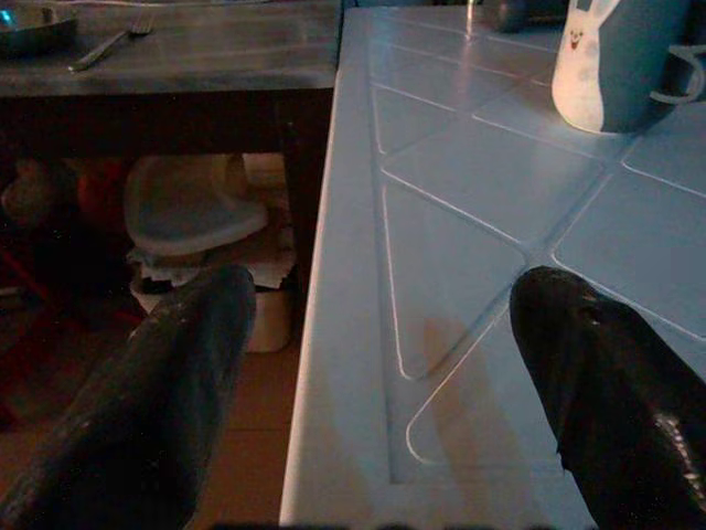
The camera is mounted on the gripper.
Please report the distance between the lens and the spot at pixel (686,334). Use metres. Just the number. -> 0.159
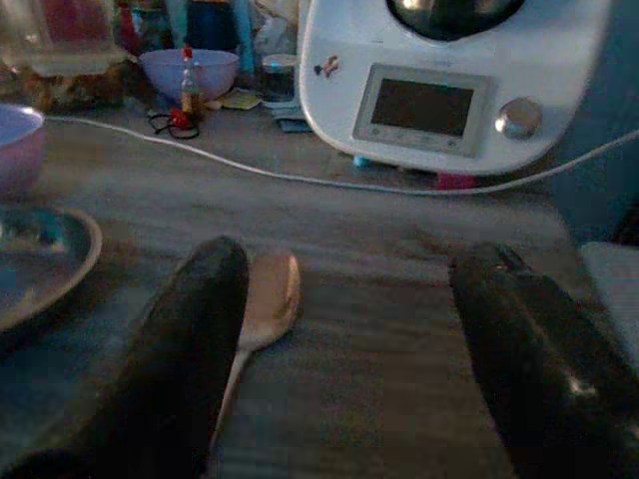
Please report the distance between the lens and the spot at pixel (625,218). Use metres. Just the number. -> 0.617
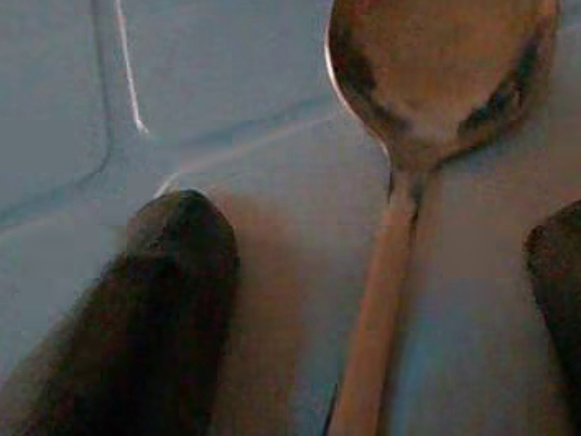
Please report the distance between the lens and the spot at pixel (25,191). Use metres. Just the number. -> 0.116
